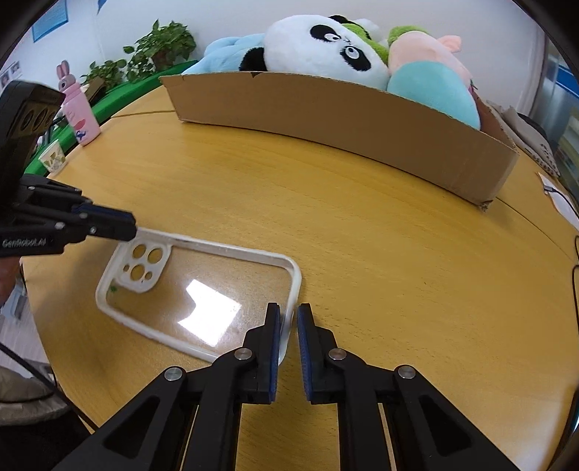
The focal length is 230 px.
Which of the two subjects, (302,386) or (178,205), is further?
(178,205)

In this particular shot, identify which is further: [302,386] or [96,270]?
[96,270]

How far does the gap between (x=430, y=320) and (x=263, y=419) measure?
0.122 m

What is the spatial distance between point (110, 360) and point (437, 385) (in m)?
0.225

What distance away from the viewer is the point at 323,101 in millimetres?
184

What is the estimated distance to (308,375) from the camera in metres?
0.068

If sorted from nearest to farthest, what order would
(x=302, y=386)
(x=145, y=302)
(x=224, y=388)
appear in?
(x=224, y=388), (x=302, y=386), (x=145, y=302)

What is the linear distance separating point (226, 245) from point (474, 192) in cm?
24.5

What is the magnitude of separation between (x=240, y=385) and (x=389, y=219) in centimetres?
16.1

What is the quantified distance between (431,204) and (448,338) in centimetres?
12.4

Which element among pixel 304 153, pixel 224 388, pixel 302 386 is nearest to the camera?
pixel 224 388

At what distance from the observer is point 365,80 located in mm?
178

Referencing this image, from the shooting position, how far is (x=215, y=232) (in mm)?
169

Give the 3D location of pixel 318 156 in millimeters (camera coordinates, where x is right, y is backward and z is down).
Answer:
(29, -222, -81)

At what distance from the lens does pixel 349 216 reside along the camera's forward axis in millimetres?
174

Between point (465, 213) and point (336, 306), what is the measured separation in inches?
6.70

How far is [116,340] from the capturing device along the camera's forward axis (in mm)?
115

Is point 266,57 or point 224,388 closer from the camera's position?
point 224,388

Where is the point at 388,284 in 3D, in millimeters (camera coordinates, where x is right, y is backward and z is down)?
(67, -140, 32)

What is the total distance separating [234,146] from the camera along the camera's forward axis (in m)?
0.241

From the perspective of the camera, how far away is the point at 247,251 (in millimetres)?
154

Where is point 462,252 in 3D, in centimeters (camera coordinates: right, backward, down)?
(14.8, -15.3, 1.2)

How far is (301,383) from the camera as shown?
0.349 feet
